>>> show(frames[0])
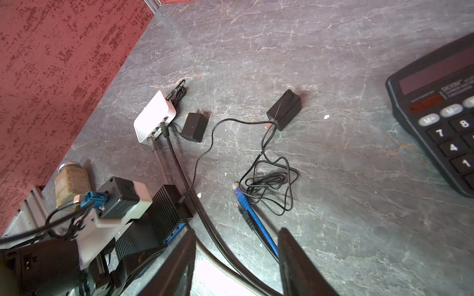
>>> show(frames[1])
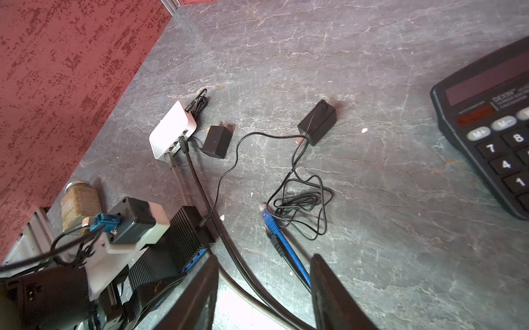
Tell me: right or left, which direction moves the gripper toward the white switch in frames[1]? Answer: left
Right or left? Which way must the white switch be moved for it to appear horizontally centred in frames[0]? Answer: right
